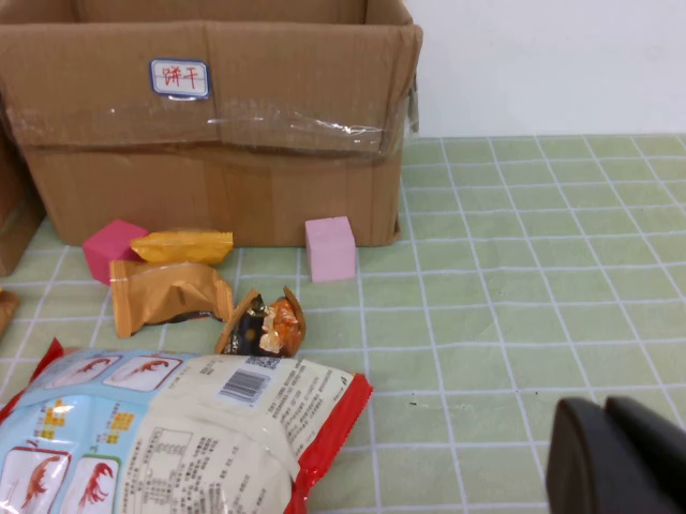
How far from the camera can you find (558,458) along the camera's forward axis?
0.11 m

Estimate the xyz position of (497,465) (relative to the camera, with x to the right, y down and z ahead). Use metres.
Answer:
(0.096, 0.119, 0.401)

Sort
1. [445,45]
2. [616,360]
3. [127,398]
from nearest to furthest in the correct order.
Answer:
1. [127,398]
2. [616,360]
3. [445,45]

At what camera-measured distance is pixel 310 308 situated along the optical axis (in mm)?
500

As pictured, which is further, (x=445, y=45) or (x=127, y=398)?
(x=445, y=45)

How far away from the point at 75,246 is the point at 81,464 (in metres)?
0.28

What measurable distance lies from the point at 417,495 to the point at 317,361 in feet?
0.39

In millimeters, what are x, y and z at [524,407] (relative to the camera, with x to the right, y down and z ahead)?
(122, 91, 433)

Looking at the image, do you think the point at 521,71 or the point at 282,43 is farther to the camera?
the point at 521,71

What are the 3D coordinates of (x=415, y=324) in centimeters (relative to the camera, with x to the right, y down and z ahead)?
(5.6, 4.1, 48.9)

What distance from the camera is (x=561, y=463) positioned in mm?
110

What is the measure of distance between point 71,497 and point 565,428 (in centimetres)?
26.8

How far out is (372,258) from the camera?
1.796 feet

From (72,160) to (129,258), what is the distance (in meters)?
0.08

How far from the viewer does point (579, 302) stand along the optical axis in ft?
1.68

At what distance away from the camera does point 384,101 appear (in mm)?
464

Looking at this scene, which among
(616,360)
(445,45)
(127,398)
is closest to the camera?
(127,398)

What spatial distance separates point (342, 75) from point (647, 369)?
0.972 ft

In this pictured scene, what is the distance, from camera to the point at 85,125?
457 millimetres

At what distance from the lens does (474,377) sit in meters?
0.45

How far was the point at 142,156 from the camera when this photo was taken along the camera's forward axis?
479mm

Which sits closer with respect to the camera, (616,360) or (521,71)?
(616,360)

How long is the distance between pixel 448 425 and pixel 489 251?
18.9cm
